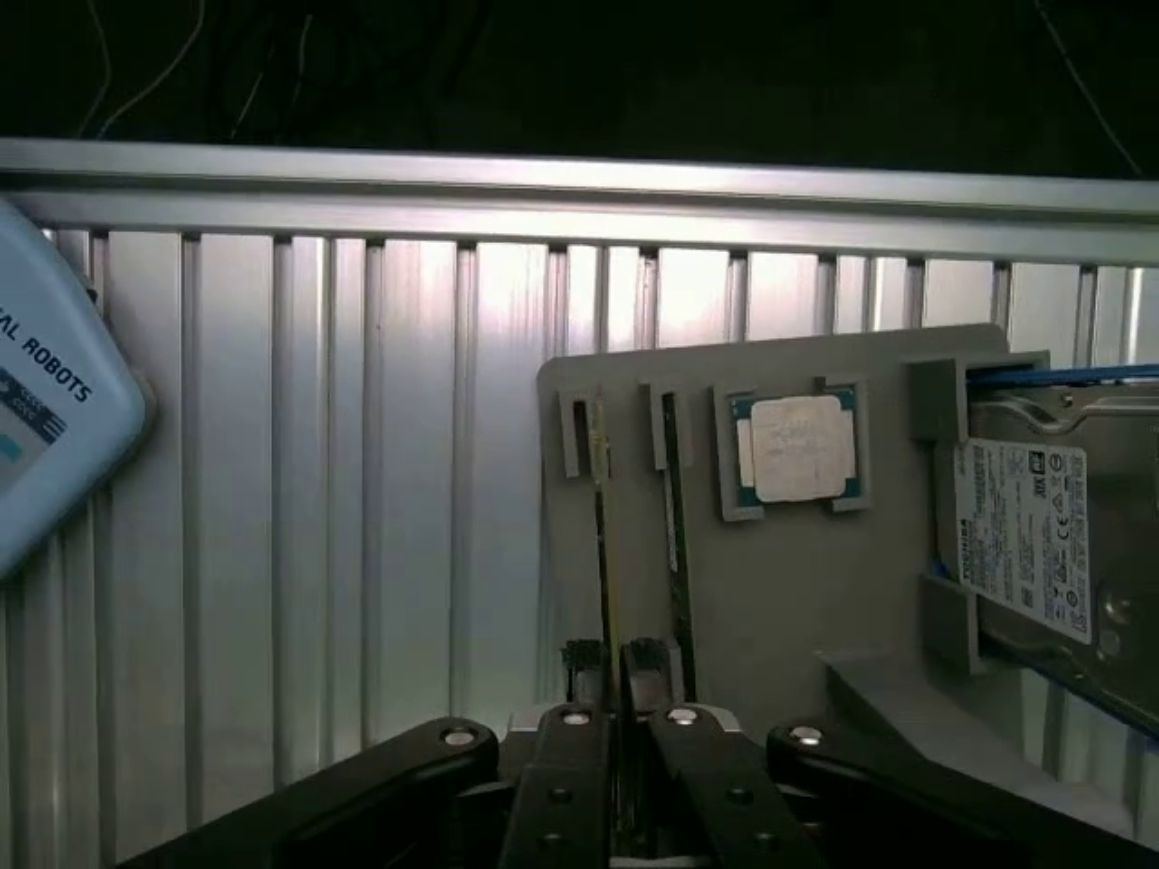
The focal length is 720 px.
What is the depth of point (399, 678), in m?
0.32
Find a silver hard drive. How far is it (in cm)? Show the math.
Location: (1033, 536)
Edges: (1051, 386), (1051, 678)
Size in pixels = 678 - 386 = 292 px
True size ≈ 9.9 cm
Distance = focal length × true size / size in pixels = 720 × 9.9 / 292 = 24.4 cm
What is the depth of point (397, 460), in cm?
31.4
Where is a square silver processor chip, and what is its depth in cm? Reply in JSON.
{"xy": [799, 448], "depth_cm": 29.8}
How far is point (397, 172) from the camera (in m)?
0.31
